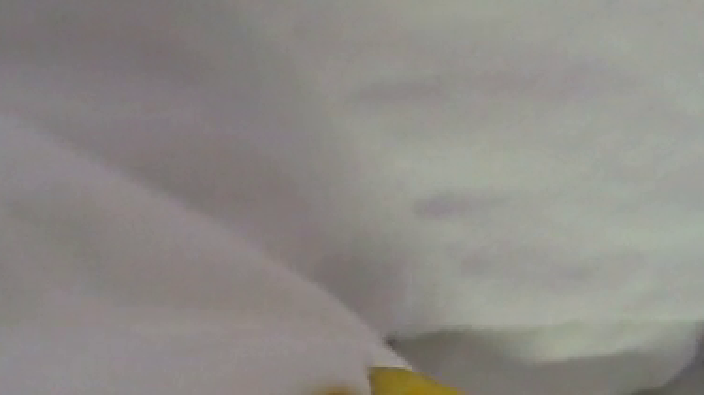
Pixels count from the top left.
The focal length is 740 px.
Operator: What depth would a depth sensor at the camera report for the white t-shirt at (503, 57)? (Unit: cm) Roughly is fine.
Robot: 17 cm
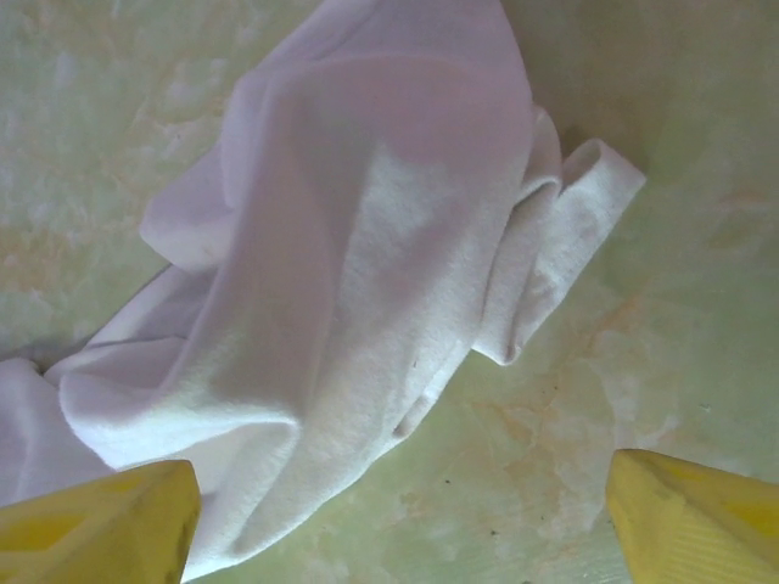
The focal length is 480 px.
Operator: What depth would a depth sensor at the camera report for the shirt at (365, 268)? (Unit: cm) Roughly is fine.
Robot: 12 cm
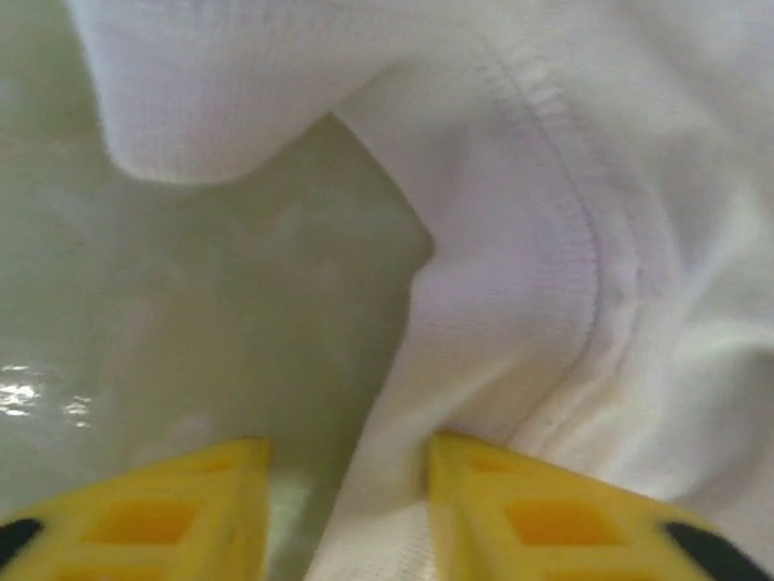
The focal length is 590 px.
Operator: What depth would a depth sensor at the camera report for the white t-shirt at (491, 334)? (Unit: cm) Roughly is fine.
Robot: 8 cm
